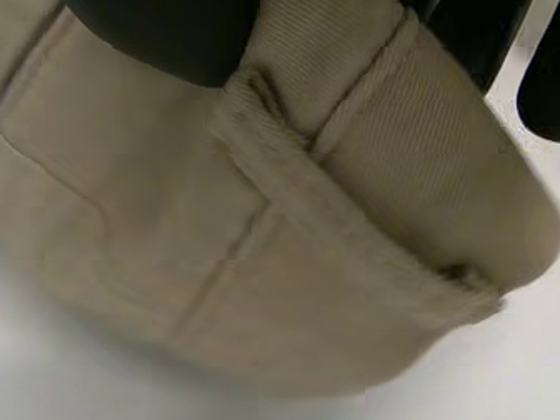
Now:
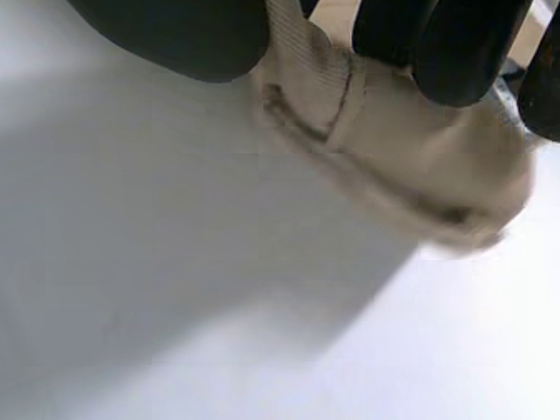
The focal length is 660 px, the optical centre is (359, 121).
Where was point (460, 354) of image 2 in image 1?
out of view
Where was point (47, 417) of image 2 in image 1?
out of view
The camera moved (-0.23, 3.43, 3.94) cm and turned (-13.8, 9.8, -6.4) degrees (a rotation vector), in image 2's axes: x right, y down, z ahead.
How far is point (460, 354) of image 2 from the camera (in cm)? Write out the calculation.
Same point in image 1: out of view, so can't triangulate
Depth: about 24.1 cm
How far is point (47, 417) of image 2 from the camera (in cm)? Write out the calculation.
Same point in image 1: out of view, so can't triangulate
Depth: about 13.7 cm
